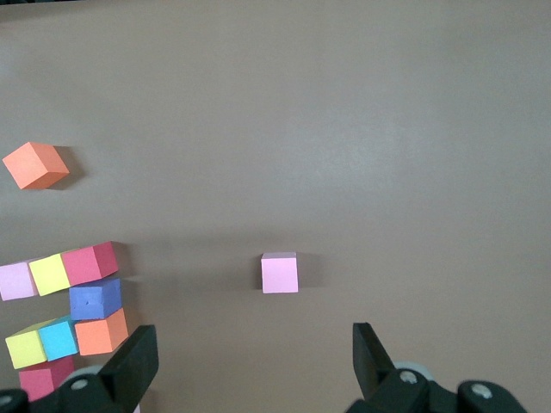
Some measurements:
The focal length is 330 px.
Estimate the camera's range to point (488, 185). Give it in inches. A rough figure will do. 23 in
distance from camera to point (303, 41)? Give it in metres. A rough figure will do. 0.60 m
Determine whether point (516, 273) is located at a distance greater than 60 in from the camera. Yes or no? no
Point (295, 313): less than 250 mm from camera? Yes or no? no
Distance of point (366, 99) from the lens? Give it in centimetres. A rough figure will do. 60 cm
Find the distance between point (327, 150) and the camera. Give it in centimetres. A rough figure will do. 61 cm
